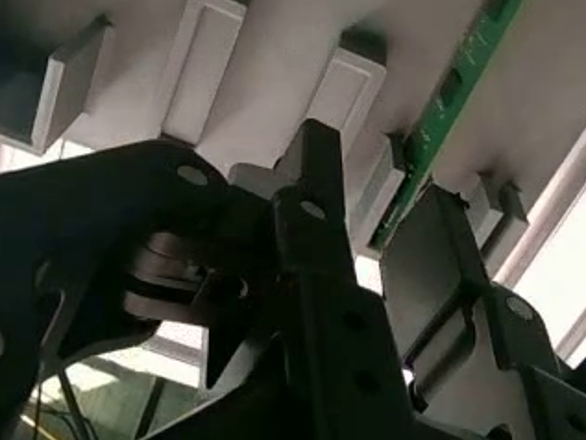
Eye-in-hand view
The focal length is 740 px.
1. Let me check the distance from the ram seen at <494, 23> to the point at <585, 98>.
4.9 centimetres
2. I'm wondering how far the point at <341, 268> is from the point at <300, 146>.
4.2 centimetres
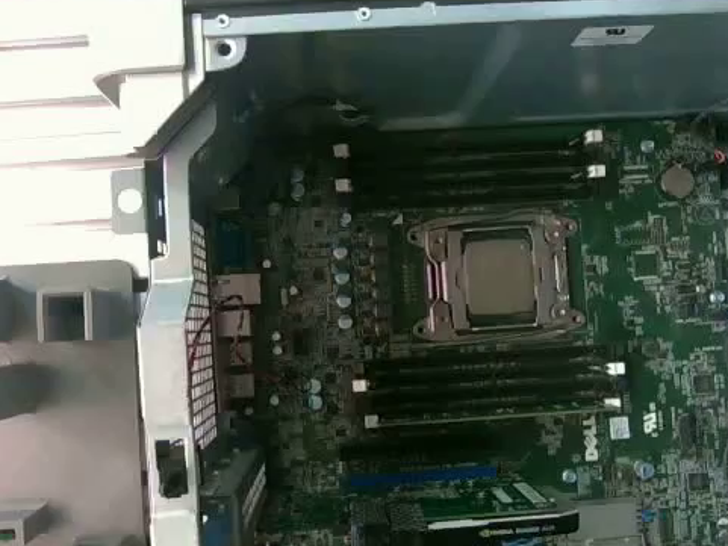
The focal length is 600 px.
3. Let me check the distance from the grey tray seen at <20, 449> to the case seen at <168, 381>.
21.8 centimetres
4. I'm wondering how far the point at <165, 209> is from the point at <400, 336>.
17.5 centimetres
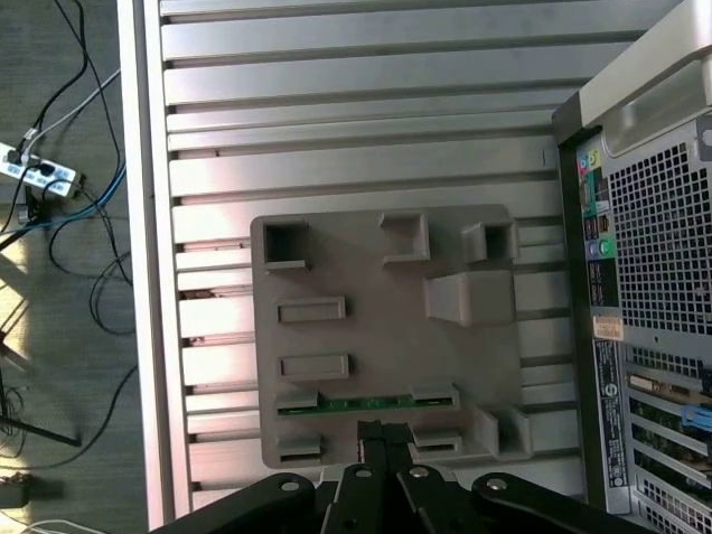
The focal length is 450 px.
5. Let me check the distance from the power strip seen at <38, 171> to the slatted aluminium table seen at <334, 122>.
114.1 centimetres
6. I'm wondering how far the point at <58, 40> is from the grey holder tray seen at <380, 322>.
137.9 centimetres
